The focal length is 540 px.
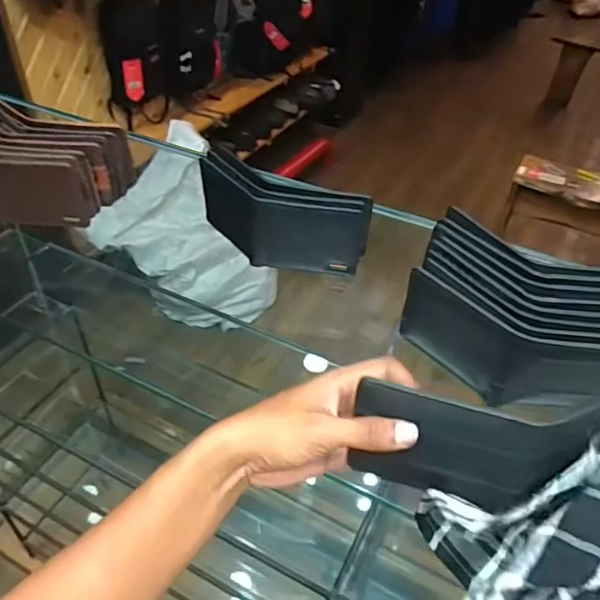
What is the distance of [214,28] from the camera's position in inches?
81.58

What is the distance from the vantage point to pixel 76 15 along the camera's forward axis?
1648mm

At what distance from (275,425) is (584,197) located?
2.140m

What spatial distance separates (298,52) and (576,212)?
1502mm

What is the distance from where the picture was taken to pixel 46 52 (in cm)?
162.7

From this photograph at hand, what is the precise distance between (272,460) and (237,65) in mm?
2305

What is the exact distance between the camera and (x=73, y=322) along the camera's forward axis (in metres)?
1.193

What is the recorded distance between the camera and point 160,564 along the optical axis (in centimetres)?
36.4

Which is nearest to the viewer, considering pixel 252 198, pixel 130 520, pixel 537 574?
pixel 537 574

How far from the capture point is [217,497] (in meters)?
0.380

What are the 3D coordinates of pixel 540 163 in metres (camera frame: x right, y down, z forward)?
(1.005, -0.570, 2.247)

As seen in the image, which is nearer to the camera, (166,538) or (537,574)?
(537,574)

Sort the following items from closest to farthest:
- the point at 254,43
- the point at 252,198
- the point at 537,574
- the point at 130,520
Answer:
the point at 537,574
the point at 130,520
the point at 252,198
the point at 254,43

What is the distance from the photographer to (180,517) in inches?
14.54

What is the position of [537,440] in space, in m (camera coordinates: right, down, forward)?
(0.154, 0.091, 0.348)

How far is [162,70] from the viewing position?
1972 millimetres

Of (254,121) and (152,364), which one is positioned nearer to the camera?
(152,364)

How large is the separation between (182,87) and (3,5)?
71.2 centimetres

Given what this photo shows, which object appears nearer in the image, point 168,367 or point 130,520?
point 130,520

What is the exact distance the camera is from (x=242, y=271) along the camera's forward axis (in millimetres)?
2018

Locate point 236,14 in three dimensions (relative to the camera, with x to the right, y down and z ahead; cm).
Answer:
(-24.6, -110.3, 207.7)

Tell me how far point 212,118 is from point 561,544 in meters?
2.064

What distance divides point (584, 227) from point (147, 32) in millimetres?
1851
